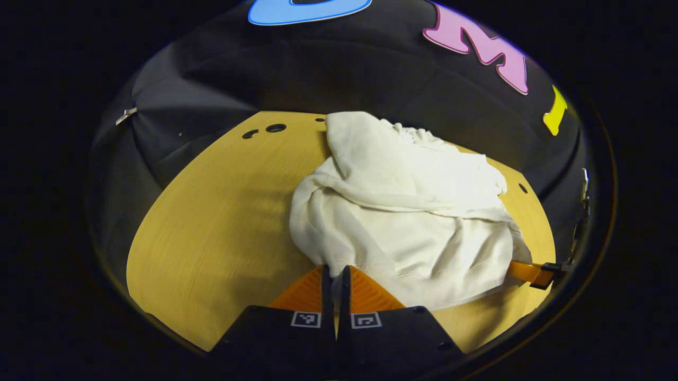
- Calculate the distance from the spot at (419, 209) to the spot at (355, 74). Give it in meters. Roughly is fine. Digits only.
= 0.38
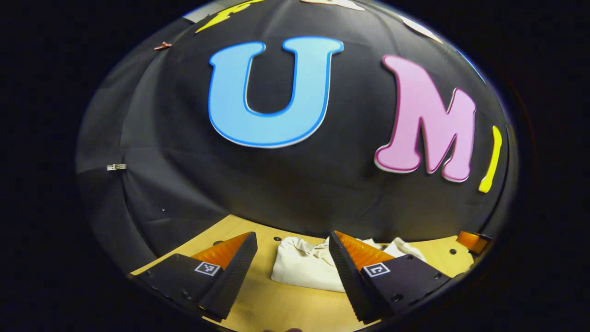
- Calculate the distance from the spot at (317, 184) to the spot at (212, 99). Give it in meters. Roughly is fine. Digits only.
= 0.36
